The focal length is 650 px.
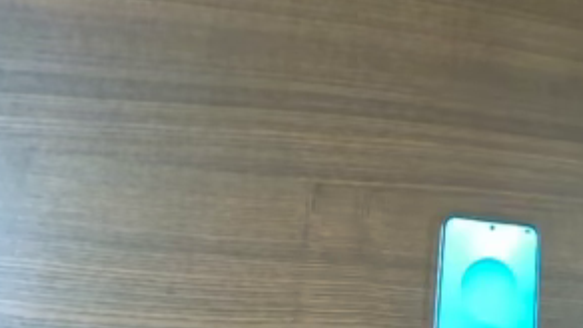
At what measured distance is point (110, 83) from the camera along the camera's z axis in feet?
1.41

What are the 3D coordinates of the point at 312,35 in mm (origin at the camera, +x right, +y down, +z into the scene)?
(16, -88, 451)

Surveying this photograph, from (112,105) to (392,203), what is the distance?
0.18 meters

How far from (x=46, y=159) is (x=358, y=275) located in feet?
0.65

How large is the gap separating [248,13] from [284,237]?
0.500 ft

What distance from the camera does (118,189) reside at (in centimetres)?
41.6

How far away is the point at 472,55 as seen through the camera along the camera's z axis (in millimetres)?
460

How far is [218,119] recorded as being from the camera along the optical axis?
0.43 m

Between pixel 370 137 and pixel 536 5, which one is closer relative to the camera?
pixel 370 137

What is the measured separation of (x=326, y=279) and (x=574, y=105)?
227 mm

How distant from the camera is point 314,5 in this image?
457mm

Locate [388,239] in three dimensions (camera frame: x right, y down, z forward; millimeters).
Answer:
(64, 49, 423)

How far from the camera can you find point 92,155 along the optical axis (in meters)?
0.42

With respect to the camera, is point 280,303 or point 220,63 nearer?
point 280,303

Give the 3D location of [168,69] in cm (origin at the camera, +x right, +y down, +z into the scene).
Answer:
(-7.5, -6.0, 43.6)

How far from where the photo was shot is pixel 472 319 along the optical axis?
1.331 ft

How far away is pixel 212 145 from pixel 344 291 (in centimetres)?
12.4

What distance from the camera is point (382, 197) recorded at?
42.9 cm

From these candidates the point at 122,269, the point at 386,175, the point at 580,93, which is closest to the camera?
the point at 122,269

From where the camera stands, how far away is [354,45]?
452 millimetres

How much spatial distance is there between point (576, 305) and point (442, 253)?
0.11 meters

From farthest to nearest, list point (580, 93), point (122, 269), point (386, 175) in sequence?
point (580, 93) → point (386, 175) → point (122, 269)

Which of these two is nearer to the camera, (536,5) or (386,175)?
(386,175)
